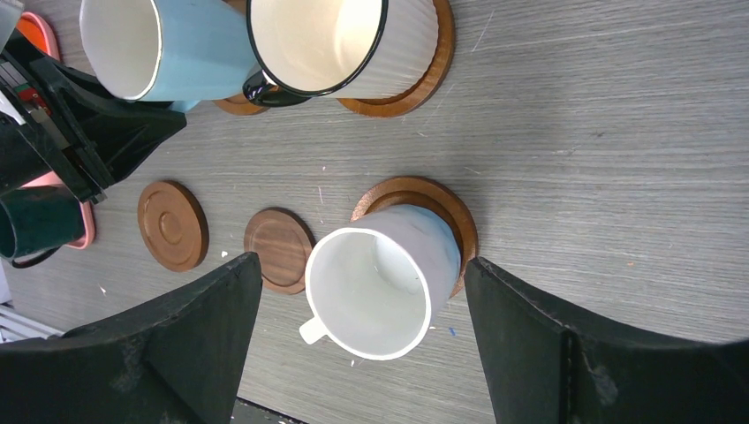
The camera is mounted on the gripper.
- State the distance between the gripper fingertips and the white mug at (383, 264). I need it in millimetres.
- 180 millimetres
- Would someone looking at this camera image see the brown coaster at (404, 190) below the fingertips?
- No
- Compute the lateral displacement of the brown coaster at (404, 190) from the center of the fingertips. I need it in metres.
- Right: 0.031 metres
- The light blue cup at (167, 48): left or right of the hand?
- Left
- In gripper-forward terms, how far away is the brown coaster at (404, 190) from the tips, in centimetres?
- 13.0 centimetres
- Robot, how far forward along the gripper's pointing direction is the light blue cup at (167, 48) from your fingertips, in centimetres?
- 15.1 centimetres
